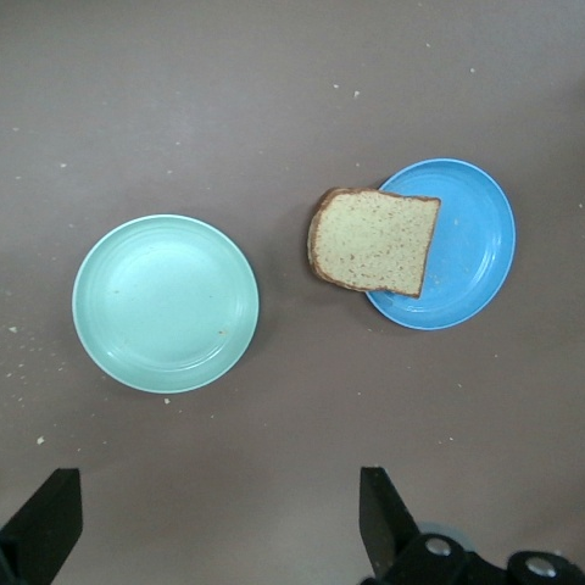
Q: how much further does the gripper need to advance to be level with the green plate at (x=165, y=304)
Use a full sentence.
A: The remaining forward travel before the fingers are even with the green plate at (x=165, y=304) is 36.8cm.
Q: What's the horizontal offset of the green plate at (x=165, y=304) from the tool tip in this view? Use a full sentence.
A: Centering the tool tip on the green plate at (x=165, y=304) calls for a sideways translation of 8.8cm left.
